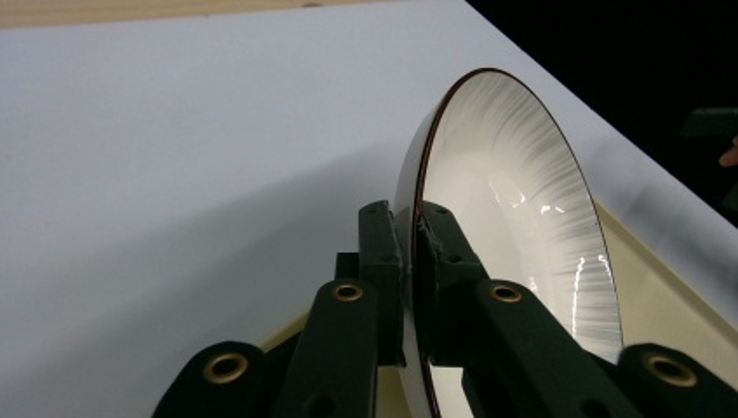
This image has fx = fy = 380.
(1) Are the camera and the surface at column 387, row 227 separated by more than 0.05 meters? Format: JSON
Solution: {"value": true}
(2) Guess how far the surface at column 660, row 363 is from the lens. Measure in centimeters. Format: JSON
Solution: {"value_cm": 5.8}
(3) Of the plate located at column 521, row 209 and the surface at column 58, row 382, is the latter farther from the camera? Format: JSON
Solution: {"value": false}
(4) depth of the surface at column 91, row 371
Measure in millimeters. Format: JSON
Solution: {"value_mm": 155}
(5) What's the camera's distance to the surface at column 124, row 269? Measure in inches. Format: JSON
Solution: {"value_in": 7.1}
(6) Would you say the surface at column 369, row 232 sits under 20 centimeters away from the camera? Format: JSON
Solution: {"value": true}
